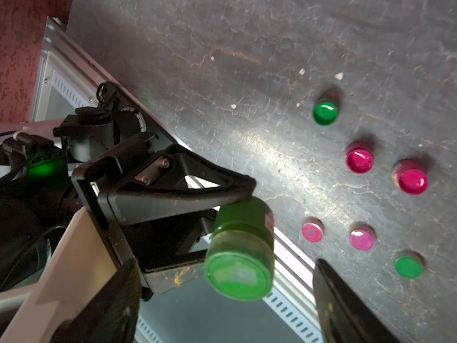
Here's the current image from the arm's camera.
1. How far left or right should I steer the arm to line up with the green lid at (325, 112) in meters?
right: 0.123
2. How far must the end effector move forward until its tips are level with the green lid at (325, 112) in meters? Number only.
0.227
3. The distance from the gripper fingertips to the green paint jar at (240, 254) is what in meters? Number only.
0.012
